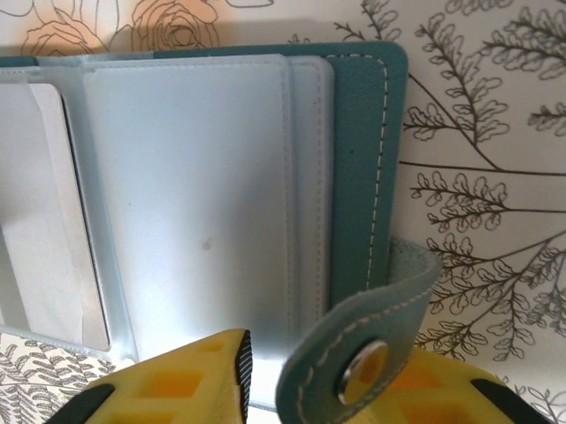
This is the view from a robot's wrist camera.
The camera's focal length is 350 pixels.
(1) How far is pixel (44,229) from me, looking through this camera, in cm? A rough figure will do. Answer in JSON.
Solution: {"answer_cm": 11}
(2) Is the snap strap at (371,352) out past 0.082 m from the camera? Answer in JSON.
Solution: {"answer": false}
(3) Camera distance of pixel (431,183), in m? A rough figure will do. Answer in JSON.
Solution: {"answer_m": 0.07}
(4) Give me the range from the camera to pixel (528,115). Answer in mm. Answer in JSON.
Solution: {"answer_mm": 65}
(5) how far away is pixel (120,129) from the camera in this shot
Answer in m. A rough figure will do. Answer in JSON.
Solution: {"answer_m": 0.09}
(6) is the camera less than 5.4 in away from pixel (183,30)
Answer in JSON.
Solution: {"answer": true}
